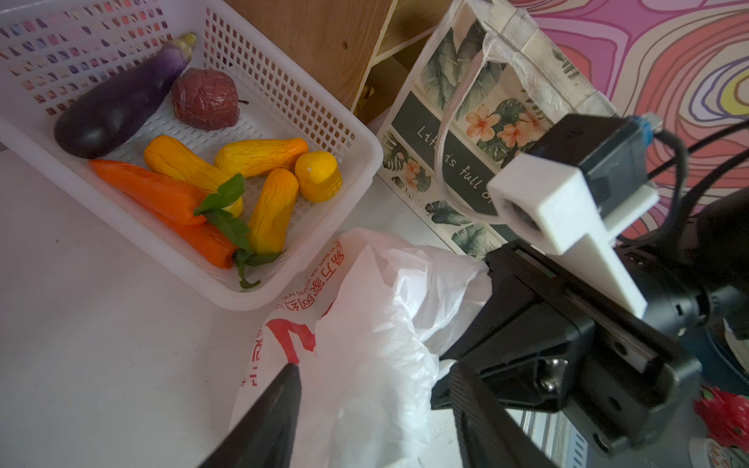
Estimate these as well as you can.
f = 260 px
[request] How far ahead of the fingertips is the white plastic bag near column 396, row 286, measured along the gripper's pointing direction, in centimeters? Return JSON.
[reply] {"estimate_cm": 5.4}
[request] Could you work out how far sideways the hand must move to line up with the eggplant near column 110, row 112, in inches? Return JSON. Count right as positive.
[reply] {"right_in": -11.4}
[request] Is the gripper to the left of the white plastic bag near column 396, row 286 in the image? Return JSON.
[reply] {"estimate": true}
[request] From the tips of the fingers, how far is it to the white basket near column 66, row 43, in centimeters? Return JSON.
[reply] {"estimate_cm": 44.6}
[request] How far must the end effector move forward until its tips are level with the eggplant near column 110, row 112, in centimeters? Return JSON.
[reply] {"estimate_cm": 25.5}
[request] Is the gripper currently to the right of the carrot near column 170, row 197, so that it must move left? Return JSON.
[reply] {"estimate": true}
